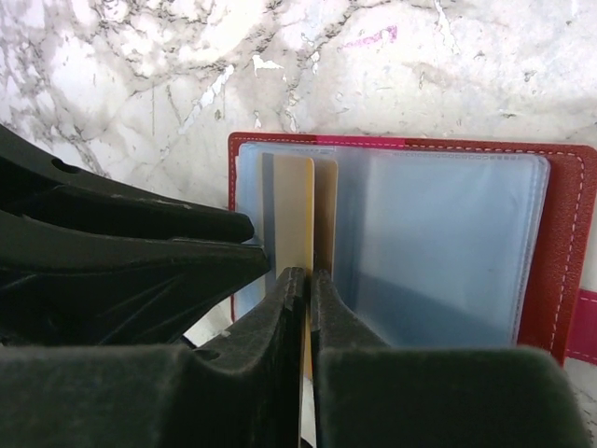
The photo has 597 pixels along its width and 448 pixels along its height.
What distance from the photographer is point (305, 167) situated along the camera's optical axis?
0.498ft

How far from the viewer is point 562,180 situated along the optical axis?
11.0cm

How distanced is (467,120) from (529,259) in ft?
0.16

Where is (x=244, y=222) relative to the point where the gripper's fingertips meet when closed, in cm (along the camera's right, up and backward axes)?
(-2.9, 2.0, -4.0)

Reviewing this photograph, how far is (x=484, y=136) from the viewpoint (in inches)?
5.01

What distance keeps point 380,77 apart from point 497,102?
0.04 m

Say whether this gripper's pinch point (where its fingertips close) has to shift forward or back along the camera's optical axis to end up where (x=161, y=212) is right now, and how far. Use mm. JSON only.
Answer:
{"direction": "forward", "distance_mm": 19}

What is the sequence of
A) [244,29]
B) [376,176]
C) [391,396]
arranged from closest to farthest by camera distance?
[391,396] → [376,176] → [244,29]

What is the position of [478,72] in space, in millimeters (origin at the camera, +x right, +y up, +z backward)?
(58, 49, -126)

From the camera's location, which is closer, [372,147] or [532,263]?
[532,263]

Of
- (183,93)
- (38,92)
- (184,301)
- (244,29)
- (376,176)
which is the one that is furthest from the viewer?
(38,92)

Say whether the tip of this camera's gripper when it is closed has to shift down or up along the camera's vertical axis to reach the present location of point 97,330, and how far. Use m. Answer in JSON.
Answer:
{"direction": "down", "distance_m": 0.019}

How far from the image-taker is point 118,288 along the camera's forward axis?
0.15 metres

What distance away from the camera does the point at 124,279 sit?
0.15 metres

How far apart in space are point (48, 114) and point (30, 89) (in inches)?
1.81

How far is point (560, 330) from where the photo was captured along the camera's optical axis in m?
0.11

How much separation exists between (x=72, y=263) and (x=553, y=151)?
14.6 cm

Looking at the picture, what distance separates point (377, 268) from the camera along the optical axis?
145 millimetres

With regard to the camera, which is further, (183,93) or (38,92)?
(38,92)

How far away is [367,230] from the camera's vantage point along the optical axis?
0.15 m

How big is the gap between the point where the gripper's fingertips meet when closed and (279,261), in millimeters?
27

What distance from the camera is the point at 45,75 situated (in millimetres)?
365

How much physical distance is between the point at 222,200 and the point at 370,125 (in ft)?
0.33

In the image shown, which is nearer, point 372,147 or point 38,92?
point 372,147

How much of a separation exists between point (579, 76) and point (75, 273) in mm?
157

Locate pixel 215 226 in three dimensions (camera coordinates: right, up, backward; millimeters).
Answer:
(-36, -1, -183)

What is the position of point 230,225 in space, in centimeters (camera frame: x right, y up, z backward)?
(-3.0, -0.1, -18.5)
